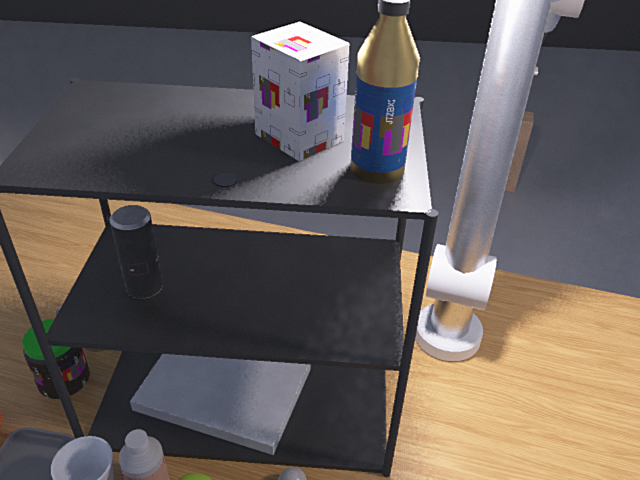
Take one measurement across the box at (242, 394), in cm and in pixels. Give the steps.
True span: about 25.6 cm
Endpoints: (154, 366), (292, 410)
Span in the image = sqrt((292 - 154)^2 + (410 - 366)^2) = 145 px
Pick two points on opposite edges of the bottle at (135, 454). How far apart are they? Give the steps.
True span: about 6.0 cm
Endpoints: (119, 454), (163, 454)
Span in the image = 163 - 119 = 44 px
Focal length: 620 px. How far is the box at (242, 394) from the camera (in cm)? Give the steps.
Distance = focal length * true span / span in the image = 620 * 25.6 / 145 = 109.5 cm
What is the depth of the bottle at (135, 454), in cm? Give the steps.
Distance = focal length * true span / span in the image = 620 * 6.0 / 44 = 84.5 cm
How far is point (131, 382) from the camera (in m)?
1.088
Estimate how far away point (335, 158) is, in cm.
73.2
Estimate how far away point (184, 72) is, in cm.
356.6
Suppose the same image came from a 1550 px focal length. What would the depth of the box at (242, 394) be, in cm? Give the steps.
Distance = focal length * true span / span in the image = 1550 * 25.6 / 145 = 273.7 cm
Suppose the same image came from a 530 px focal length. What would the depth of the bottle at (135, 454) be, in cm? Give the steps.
Distance = focal length * true span / span in the image = 530 * 6.0 / 44 = 72.3 cm
